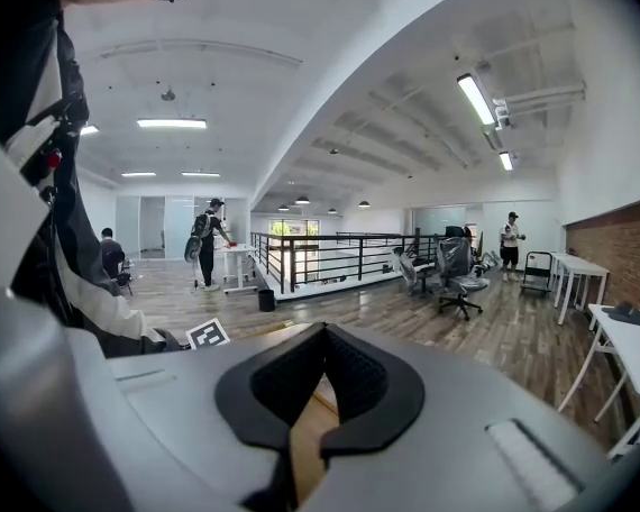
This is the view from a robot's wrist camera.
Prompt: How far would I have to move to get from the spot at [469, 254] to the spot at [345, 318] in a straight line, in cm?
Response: Around 206.5 cm.

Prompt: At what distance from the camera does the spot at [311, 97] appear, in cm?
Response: 127.8 cm or so.

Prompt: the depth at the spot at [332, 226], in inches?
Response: Looks like 219.5 in.

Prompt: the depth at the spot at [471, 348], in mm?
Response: Roughly 1221 mm from the viewpoint.

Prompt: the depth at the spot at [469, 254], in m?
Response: Looks like 2.025 m.

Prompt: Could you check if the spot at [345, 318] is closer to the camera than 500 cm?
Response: Yes.

